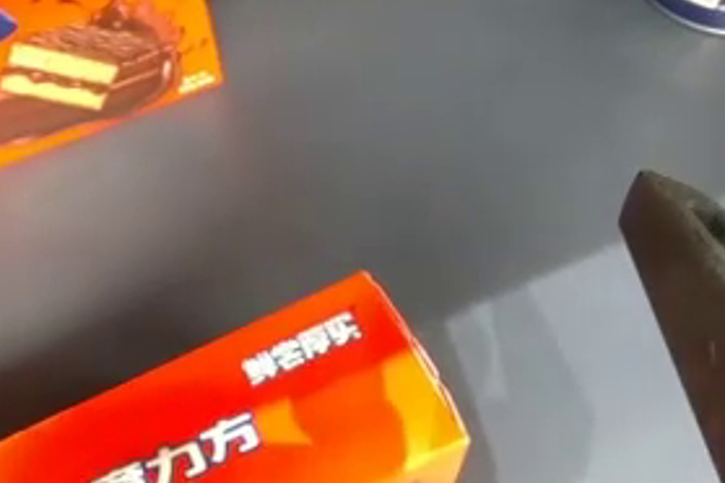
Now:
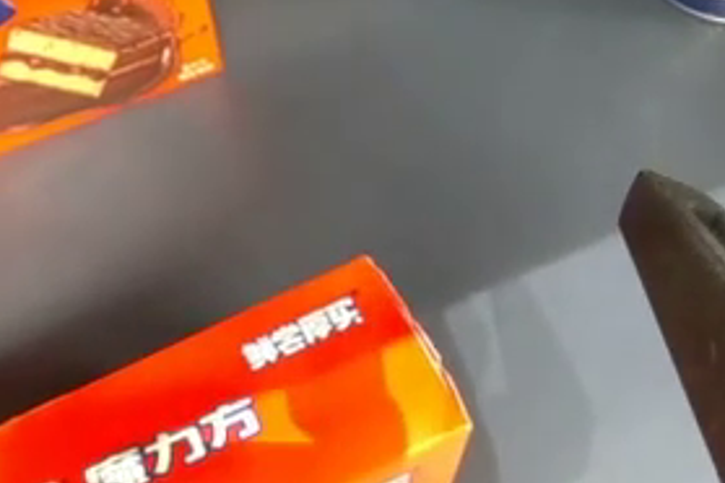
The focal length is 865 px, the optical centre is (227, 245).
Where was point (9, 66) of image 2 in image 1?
[10, 80]
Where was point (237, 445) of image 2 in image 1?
[237, 459]
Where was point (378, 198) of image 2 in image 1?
[377, 209]
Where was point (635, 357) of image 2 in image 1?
[633, 367]
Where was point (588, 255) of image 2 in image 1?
[586, 264]
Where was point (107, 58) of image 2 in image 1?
[108, 72]
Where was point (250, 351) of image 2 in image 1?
[251, 367]
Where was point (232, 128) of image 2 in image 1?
[232, 140]
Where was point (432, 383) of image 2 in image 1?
[430, 397]
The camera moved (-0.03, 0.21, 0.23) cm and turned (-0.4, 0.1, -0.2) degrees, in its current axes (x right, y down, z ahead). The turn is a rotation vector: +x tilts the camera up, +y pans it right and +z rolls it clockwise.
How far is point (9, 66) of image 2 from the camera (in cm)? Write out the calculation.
Match in image 1: (10, 80)
Lens distortion: small
Corrected for the turn = (10, 80) rotated by (0.4, -0.1, 0.2) degrees = (9, 73)
Parallax in y = 73 - 66 = 7 px, too small to triangulate
Estimated depth ≈ 28.5 cm
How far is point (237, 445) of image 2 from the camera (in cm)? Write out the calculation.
Match in image 1: (237, 459)
Lens distortion: small
Corrected for the turn = (237, 459) rotated by (0.4, -0.1, 0.2) degrees = (235, 453)
Parallax in y = 453 - 445 = 8 px, too small to triangulate
Estimated depth ≈ 15.3 cm
